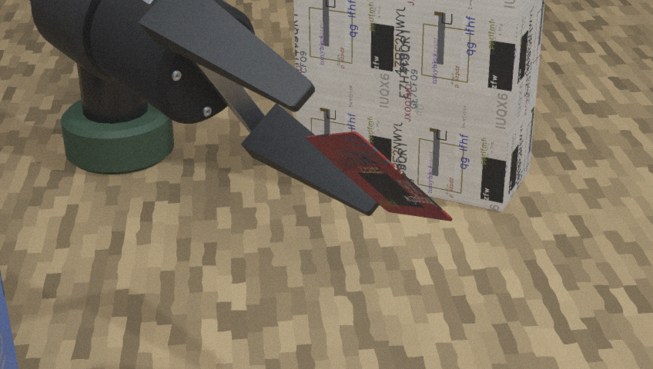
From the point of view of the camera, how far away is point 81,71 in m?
0.760

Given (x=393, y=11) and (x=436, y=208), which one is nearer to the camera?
(x=436, y=208)

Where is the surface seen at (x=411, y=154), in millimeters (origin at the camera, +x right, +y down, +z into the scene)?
(59, -20, 730)

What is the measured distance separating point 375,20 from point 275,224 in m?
0.151

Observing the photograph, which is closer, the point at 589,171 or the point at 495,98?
the point at 495,98

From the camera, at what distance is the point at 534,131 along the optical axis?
2.727 feet

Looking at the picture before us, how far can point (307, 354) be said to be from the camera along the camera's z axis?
583 millimetres

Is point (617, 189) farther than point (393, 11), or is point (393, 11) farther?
point (617, 189)

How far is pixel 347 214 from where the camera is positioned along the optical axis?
71.9 centimetres

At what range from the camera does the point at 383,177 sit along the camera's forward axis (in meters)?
0.448

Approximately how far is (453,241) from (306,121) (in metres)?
0.145

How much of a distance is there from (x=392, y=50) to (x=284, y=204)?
12.9 centimetres

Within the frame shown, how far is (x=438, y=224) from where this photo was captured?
70.7 centimetres

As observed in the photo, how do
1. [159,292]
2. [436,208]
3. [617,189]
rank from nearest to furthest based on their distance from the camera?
[436,208], [159,292], [617,189]

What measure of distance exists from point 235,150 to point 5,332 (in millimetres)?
416

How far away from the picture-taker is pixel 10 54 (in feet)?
3.253

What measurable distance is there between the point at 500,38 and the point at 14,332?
34.2 centimetres

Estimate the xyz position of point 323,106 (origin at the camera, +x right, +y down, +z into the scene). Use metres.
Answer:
(-0.002, -0.055, 0.744)

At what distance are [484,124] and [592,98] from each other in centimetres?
22.8

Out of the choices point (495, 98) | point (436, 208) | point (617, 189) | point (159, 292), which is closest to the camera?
point (436, 208)

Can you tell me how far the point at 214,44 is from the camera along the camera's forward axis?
0.445m

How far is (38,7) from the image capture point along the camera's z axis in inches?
21.43

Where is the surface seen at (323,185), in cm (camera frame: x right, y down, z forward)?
(-0.2, 0.1, 52.4)
